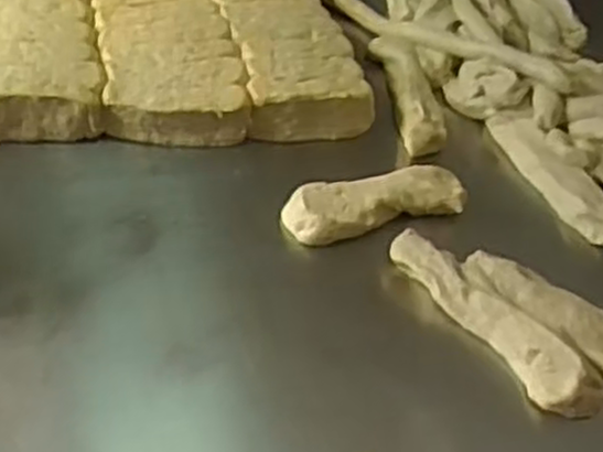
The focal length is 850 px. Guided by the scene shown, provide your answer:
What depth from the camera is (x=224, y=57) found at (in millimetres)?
739

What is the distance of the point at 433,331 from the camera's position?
627 mm

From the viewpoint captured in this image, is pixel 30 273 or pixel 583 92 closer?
pixel 30 273

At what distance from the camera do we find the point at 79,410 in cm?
52.8

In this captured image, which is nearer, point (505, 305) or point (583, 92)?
point (505, 305)

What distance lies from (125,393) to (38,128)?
0.838 ft

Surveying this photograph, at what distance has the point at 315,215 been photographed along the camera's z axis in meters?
0.653

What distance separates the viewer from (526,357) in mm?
597

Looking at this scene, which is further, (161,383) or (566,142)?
(566,142)

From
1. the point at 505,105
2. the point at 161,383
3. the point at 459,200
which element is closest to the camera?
the point at 161,383

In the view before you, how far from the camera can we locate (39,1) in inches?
29.07

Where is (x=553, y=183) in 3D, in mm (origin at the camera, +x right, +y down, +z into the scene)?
(205, -36, 734)

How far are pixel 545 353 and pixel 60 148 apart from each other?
0.408 metres

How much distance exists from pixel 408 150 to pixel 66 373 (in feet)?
1.162

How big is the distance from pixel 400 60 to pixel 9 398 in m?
0.481

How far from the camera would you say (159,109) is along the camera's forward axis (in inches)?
27.31

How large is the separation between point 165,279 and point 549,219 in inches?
12.77

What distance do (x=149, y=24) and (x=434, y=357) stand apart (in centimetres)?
38.0

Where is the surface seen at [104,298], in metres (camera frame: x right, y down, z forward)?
(-0.139, 0.051, 0.593)

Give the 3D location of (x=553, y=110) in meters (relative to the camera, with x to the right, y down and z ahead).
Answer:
(0.211, -0.098, 0.754)

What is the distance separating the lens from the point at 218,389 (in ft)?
1.833

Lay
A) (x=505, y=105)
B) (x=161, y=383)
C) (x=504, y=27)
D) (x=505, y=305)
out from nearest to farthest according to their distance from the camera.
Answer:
(x=161, y=383) < (x=505, y=305) < (x=505, y=105) < (x=504, y=27)

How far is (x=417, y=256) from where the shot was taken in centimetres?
63.6
